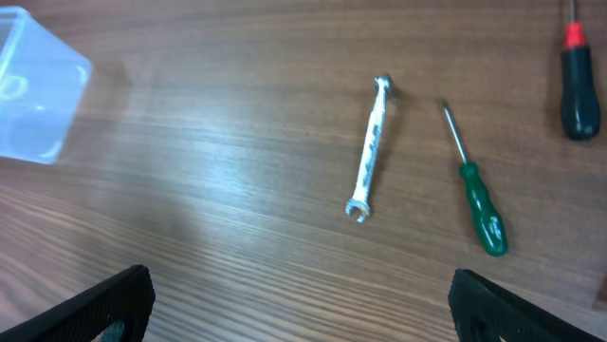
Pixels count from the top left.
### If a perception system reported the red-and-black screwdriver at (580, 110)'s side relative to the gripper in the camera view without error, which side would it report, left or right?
right

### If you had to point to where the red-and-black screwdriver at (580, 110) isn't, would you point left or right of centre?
left

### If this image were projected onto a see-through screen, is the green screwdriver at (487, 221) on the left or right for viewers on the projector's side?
right

